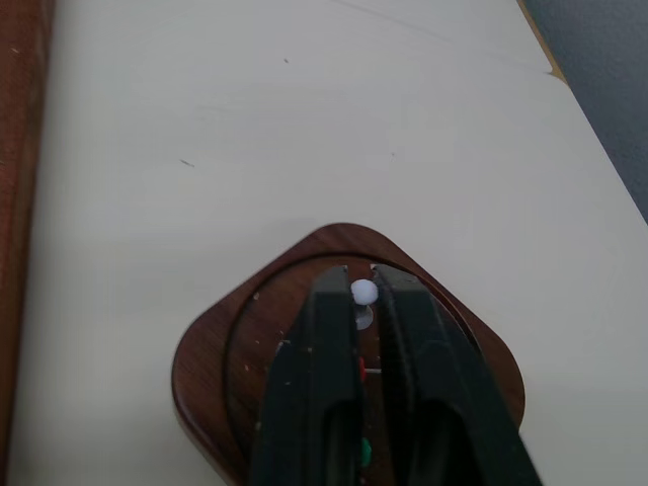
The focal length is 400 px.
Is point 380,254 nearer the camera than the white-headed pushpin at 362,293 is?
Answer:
no
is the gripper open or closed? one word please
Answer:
closed
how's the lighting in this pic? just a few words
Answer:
a bit dim and soft
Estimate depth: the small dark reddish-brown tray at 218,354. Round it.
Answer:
11 centimetres
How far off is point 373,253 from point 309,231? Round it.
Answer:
3 centimetres
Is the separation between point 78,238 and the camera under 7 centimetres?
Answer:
no
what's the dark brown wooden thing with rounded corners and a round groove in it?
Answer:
it looks like a small wooden tray or coaster.
